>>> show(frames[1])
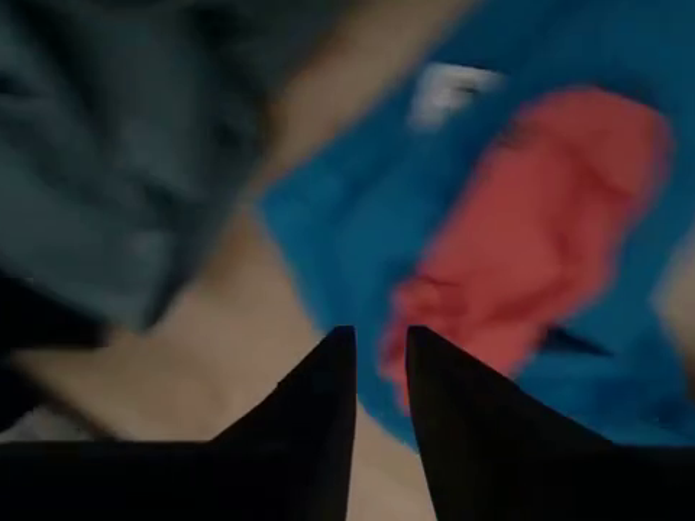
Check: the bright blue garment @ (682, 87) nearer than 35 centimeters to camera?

Yes.

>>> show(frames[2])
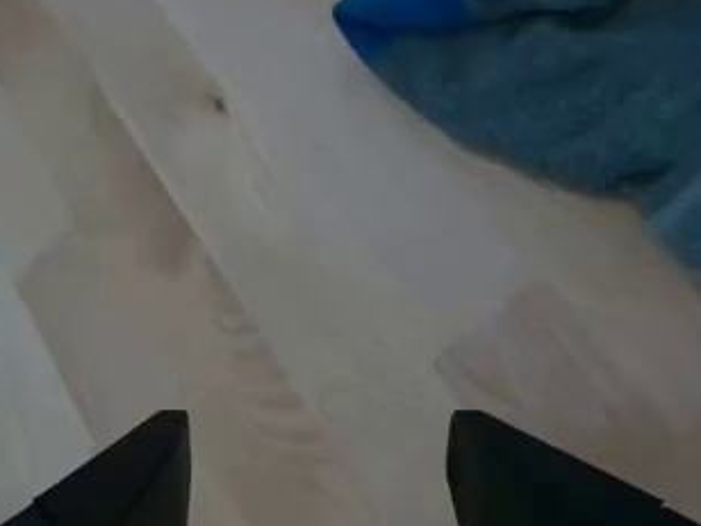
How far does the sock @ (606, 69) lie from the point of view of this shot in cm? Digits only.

23.6

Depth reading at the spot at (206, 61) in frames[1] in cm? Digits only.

19.4

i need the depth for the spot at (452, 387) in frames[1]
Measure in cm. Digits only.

7.4

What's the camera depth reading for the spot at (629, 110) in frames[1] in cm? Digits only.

15.9

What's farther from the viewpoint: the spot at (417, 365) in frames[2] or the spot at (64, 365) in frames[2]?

spot at (64, 365) in frames[2]

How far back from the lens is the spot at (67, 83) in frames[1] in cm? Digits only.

18.6

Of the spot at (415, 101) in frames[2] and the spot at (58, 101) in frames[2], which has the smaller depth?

spot at (415, 101) in frames[2]

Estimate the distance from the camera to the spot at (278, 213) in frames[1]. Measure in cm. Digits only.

23.2

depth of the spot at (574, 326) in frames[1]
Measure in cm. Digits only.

20.4

